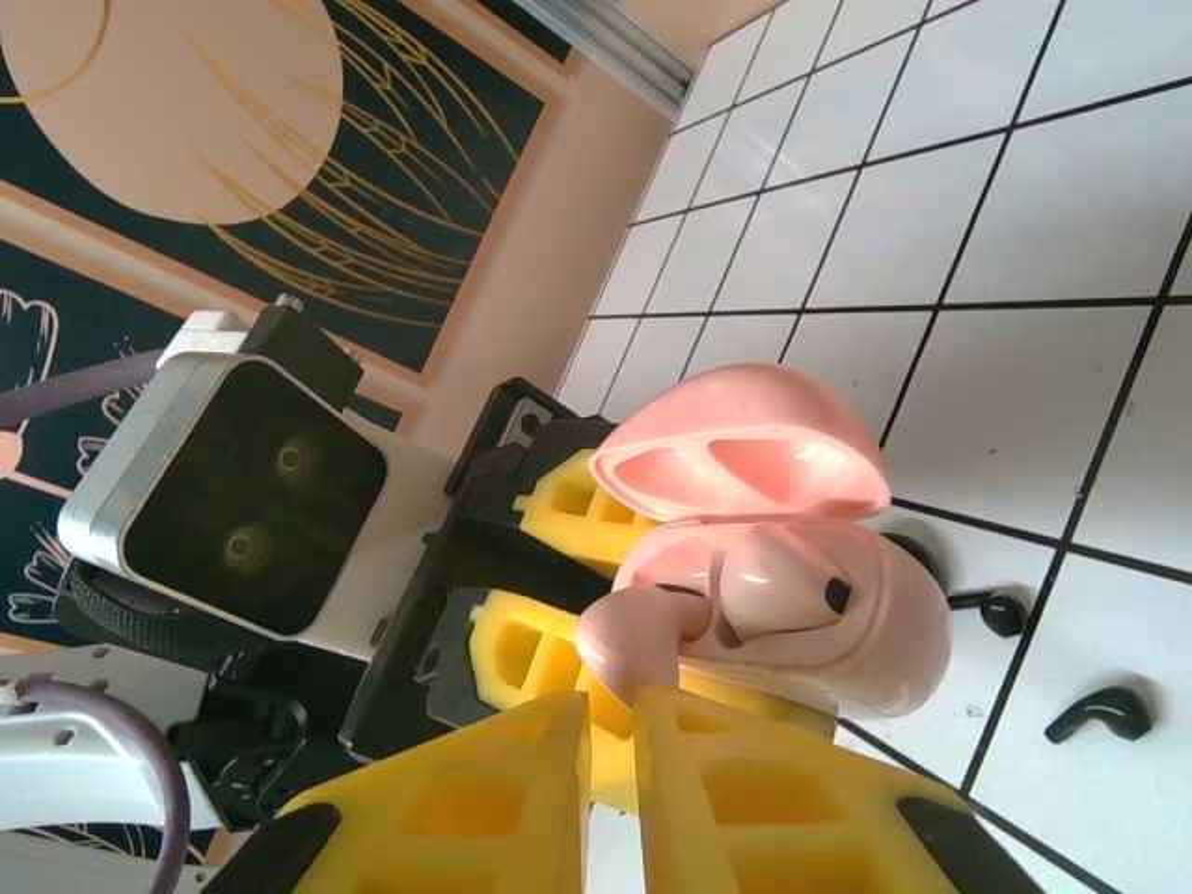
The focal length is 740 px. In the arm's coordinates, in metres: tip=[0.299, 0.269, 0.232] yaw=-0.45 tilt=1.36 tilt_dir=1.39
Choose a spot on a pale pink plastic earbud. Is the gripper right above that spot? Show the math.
Pale pink plastic earbud: at (630, 632)
Where the gripper would land: (611, 726)
Error right in the image ≈ 0.008 m
Error up in the image ≈ 0.009 m
Image right, in the arm's axes = (cos(yaw), sin(yaw)) = (cos(-0.45), sin(-0.45)) = (0.900, -0.435)
Image up, in the arm's axes = (-sin(yaw), cos(yaw)) = (0.435, 0.900)
Move = error right × image right + error up × image up = 0.008 × (0.900, -0.435) + 0.009 × (0.435, 0.900) = (0.011, 0.005) m
Target = tip + move = (0.299, 0.269) + (0.011, 0.005) = (0.310, 0.274) m
Length of the move = √(0.011² + 0.005²) = 0.012 m
Lined up (within 0.02 m)? 0.012 < 0.02, so yes
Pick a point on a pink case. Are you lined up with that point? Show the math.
Pink case: at (755, 464)
Where the gripper would land: (611, 726)
Error right in the image ≈ 0.028 m
Error up in the image ≈ 0.027 m
Image right, in the arm's axes = (cos(yaw), sin(yaw)) = (cos(-0.45), sin(-0.45)) = (0.900, -0.435)
Image up, in the arm's axes = (-sin(yaw), cos(yaw)) = (0.435, 0.900)
Move = error right × image right + error up × image up = 0.028 × (0.900, -0.435) + 0.027 × (0.435, 0.900) = (0.037, 0.012) m
Target = tip + move = (0.299, 0.269) + (0.037, 0.012) = (0.336, 0.281) m
Length of the move = √(0.037² + 0.012²) = 0.039 m
Lined up (within 0.02 m)? 0.039 ≥ 0.02, so no
